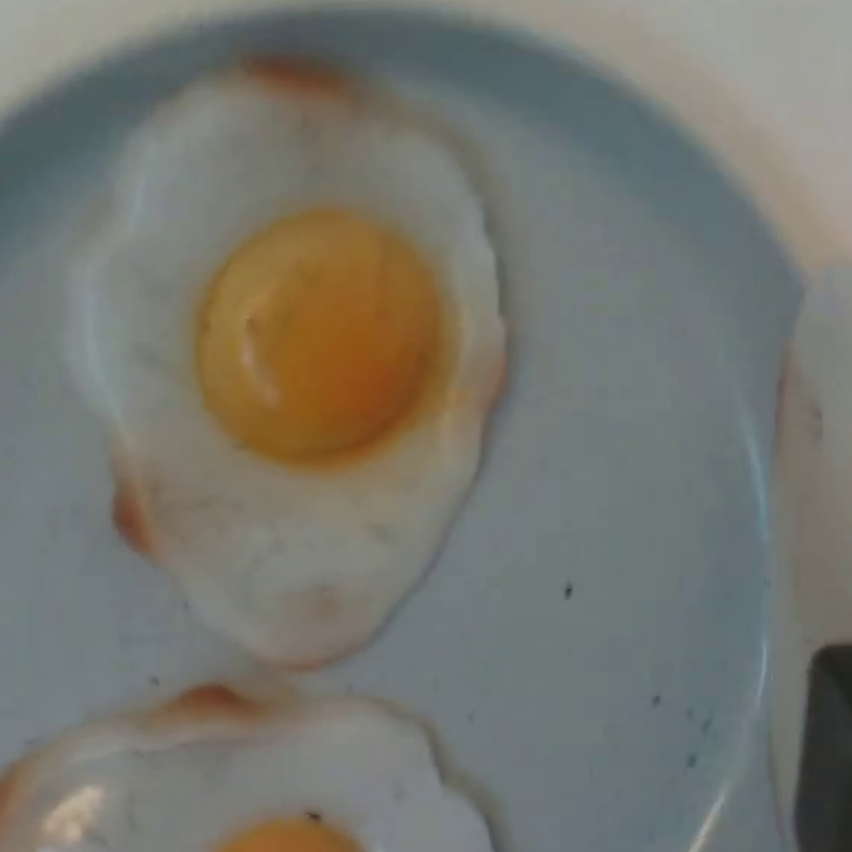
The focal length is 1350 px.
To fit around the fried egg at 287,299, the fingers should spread eight centimetres.
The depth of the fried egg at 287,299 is twenty-three centimetres.
